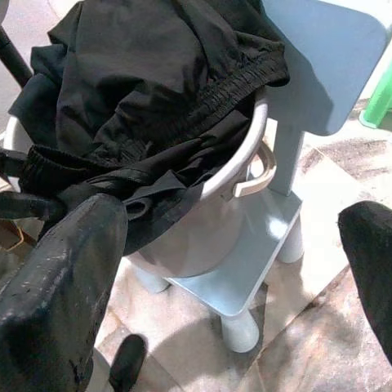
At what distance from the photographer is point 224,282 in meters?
0.59

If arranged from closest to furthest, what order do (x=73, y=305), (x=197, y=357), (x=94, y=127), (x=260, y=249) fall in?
1. (x=73, y=305)
2. (x=94, y=127)
3. (x=260, y=249)
4. (x=197, y=357)

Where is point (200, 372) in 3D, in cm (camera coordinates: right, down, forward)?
(1.1, 40.0, 74.7)

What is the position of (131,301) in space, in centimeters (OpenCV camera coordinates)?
(-16.6, 27.3, 85.8)

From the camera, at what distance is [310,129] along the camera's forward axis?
1.550ft

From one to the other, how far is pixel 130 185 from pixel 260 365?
23.86 inches

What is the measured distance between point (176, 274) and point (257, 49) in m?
0.36

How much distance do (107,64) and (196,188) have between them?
0.17 meters

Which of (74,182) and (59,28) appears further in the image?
(59,28)

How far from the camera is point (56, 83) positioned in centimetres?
44.9

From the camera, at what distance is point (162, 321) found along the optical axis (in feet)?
2.69

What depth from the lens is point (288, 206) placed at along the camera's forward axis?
64.2 centimetres

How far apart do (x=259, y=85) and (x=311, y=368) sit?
0.64m

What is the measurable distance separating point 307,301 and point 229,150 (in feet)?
1.90

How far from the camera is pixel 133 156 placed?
1.130 feet

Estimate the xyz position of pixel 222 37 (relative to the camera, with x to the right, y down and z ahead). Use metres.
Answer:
(0.029, -0.173, 0.356)

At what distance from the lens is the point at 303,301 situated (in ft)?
2.58

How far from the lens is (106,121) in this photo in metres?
0.38

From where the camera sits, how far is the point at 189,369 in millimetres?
754

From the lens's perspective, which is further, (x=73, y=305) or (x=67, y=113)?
(x=67, y=113)

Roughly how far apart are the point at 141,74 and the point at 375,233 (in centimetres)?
30.1

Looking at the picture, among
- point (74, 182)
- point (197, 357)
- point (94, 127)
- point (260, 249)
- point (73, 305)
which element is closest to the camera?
point (73, 305)

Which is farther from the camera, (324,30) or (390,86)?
(390,86)
